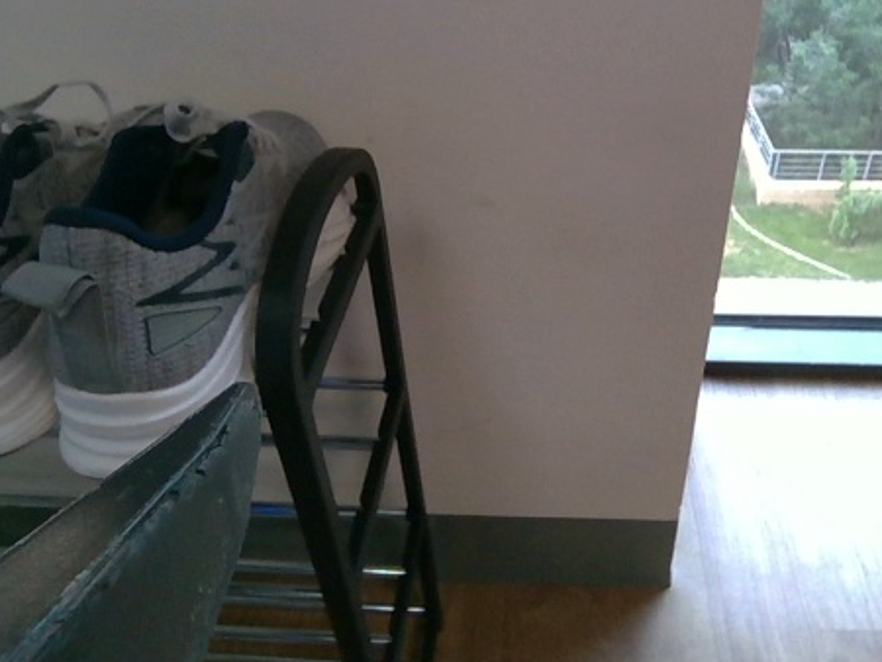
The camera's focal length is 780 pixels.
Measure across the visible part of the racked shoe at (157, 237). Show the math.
Actual span ≈ 14.8 cm
Endpoints: (80, 470), (199, 111)
Span in pixels = √((199 - 80)² + (470 - 111)²) = 378 px
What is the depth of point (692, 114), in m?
0.479
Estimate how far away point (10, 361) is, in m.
0.274
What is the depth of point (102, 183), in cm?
29.9
